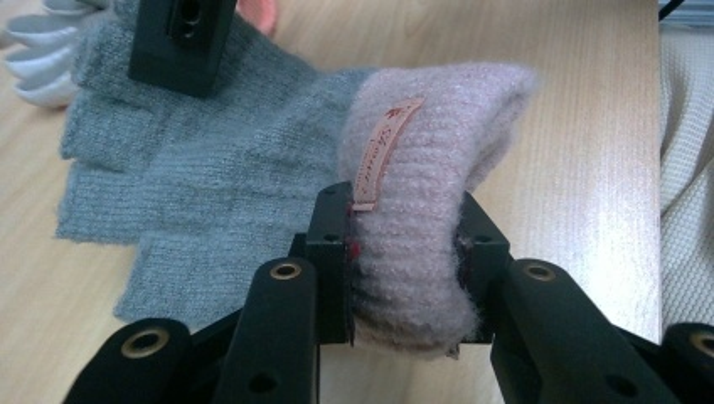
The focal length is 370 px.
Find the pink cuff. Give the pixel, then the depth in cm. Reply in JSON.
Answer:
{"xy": [426, 169], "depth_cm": 8.4}

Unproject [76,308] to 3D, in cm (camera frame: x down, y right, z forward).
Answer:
(5.4, -14.2, 18.3)

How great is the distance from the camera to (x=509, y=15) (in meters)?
0.210

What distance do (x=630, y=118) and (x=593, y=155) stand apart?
2.6 centimetres

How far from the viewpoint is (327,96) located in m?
0.130

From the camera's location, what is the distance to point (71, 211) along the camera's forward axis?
10.7 cm

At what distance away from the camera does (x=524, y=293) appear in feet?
0.212

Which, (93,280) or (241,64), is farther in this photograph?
(93,280)

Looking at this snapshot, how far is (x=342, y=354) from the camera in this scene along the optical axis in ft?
0.473

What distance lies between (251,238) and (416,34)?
171 mm

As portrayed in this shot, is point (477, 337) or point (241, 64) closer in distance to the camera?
point (477, 337)

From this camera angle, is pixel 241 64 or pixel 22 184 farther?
pixel 22 184

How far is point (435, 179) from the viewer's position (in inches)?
3.24

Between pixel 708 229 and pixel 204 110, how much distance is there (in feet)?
0.680

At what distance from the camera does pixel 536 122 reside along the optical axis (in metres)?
0.174

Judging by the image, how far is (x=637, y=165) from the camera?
0.153m

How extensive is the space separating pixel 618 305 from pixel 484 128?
9.2 cm

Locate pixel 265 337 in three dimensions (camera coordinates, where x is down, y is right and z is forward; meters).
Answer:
(0.020, -0.013, 0.054)
